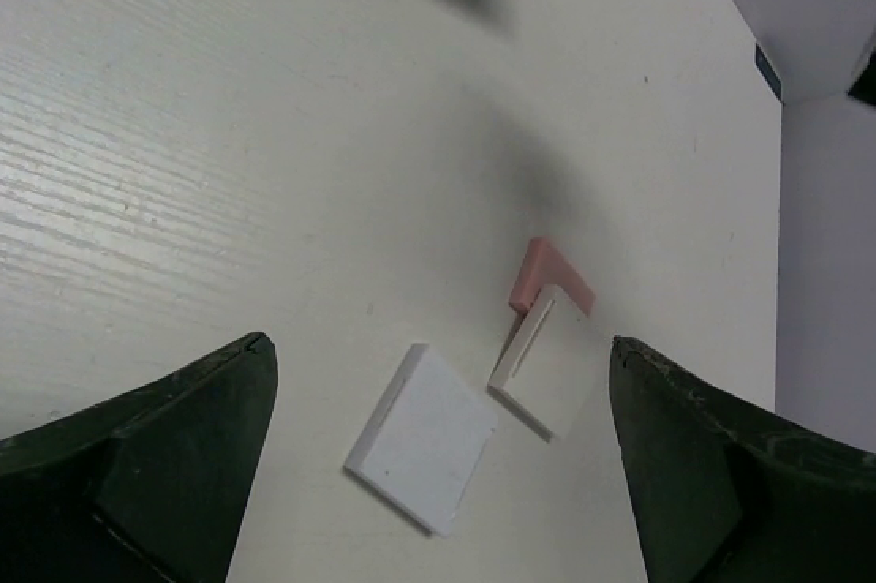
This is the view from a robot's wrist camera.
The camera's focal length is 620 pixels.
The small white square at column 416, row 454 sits 18.8 cm from the gripper's fingertips.
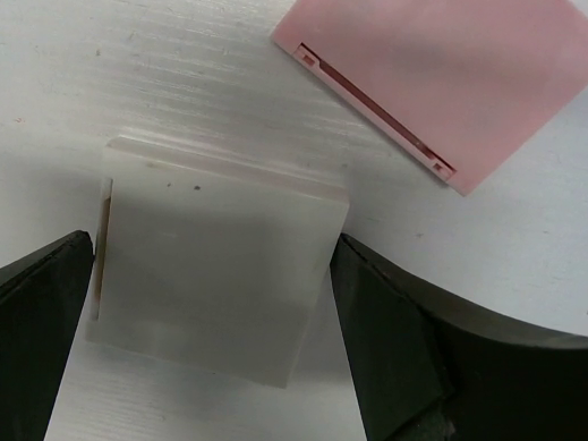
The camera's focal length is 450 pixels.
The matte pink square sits 9.1 cm from the gripper's fingertips.
